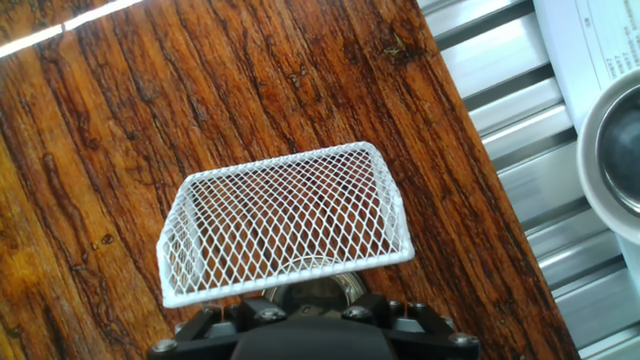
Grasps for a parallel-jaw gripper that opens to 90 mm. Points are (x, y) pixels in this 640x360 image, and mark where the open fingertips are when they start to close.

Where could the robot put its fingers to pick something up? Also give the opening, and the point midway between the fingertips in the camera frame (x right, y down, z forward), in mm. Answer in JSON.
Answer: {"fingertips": [[282, 225], [287, 311]], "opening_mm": 45, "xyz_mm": [-20, 49, 239]}

